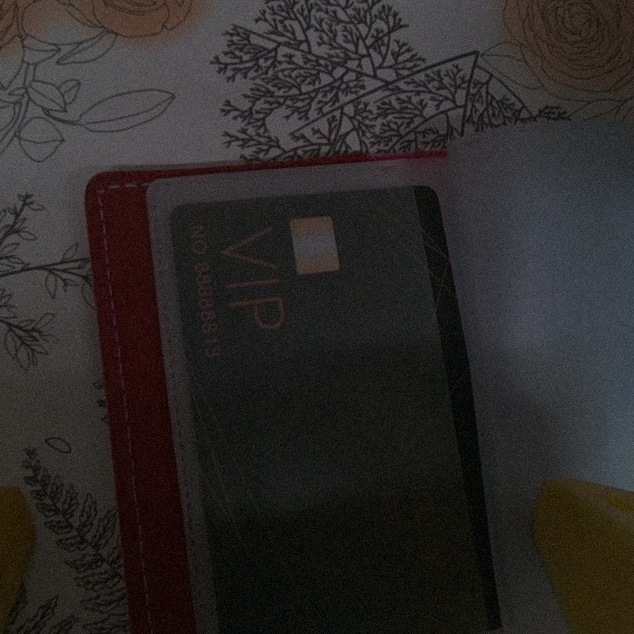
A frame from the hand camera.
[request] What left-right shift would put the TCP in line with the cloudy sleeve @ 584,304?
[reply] Right 5.9 cm
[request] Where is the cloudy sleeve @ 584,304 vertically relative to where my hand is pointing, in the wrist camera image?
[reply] Up 3.0 cm
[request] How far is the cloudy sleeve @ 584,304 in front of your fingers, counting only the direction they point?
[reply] 2.2 cm
